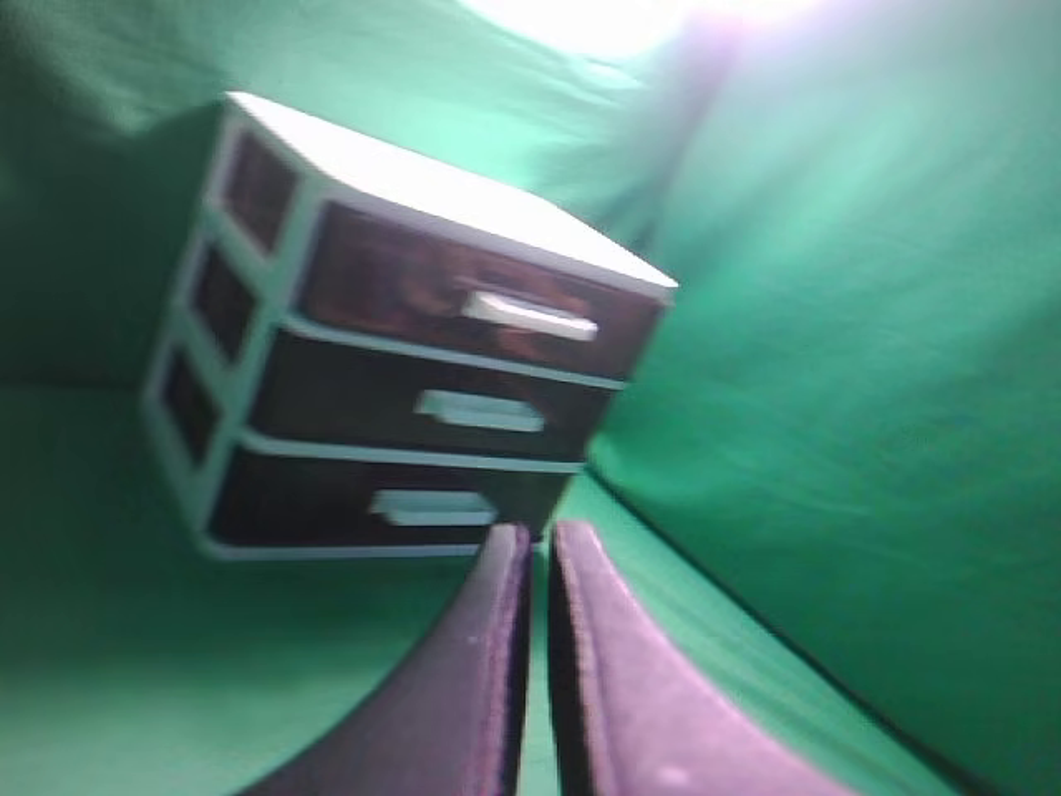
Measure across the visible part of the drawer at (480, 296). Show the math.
Physical size ≈ 7.8 cm
Opposite edges: (464, 350), (493, 253)
Apparent size = √((493 − 464)² + (350 − 253)²) = 101 px
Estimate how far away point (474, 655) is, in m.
0.08
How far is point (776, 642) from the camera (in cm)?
84.0
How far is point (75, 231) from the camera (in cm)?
63.6
